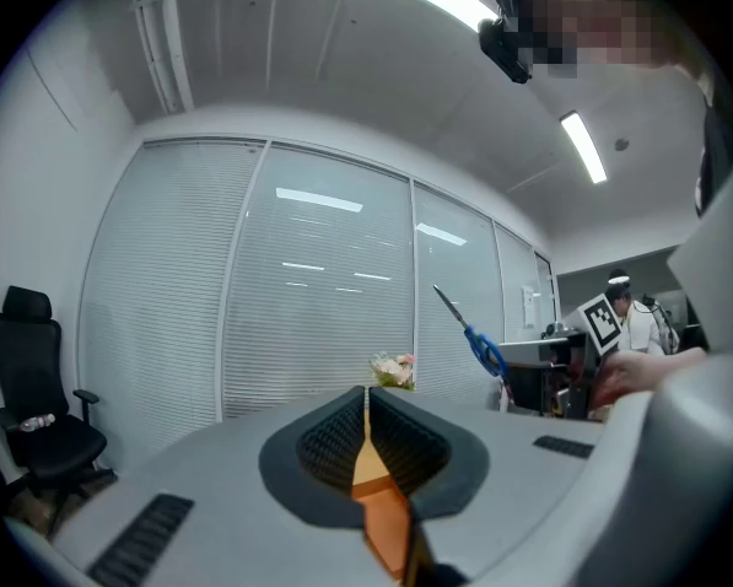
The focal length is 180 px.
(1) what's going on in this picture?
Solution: a fisheye view from a gripper in an office, with its jaws in front, blue-handled scissors and flowers ahead, glass walls with blinds behind, and a black office chair off to the left.
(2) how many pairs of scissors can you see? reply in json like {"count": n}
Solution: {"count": 1}
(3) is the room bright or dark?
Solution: bright, with ceiling lights on
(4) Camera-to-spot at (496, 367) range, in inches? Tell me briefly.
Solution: 8.4 inches or so.
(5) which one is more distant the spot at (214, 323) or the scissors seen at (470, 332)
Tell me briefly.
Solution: The spot at (214, 323) is more distant.
